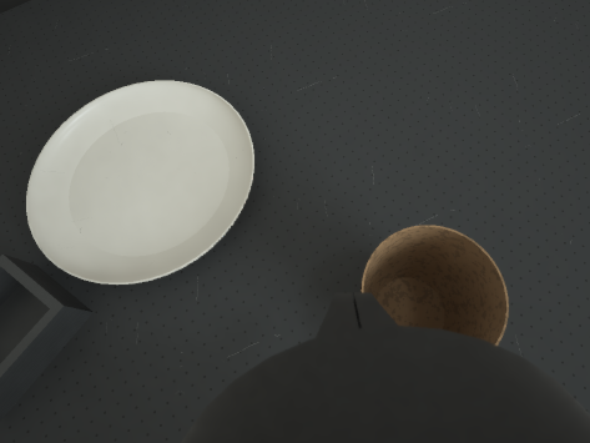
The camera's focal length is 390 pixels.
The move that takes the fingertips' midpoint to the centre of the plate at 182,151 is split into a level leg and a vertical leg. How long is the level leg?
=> 7.4 in
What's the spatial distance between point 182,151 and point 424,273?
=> 8.2 in
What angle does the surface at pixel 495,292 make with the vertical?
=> 1°
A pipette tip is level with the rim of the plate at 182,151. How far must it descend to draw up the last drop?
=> 0.5 in
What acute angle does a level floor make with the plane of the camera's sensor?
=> 21°
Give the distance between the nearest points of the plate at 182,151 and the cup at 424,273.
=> 4.0 in
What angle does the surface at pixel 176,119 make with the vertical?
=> 89°
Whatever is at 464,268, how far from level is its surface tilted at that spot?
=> 85°
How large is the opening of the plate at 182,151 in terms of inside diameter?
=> 6.6 in
